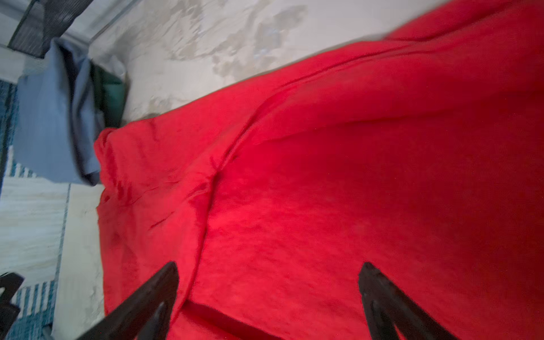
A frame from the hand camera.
| the red cloth seen at x=369, y=153 depth from viewpoint (cm) | 14.1 |
| tool-frame planar TCP move to the red cloth seen at x=369, y=153 (cm; positive means right and down) | [7.6, -3.3] |
